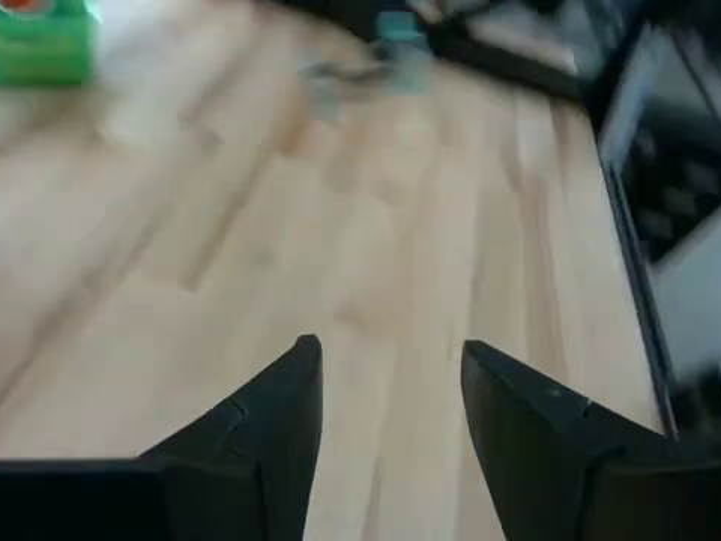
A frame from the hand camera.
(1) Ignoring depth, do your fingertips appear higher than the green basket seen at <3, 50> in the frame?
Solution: no
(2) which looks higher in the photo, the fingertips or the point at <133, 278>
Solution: the point at <133, 278>
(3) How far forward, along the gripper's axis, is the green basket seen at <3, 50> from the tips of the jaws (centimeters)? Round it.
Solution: 29 cm
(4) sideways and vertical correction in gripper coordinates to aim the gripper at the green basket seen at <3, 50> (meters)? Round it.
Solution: 0.27 m to the left, then 0.09 m up
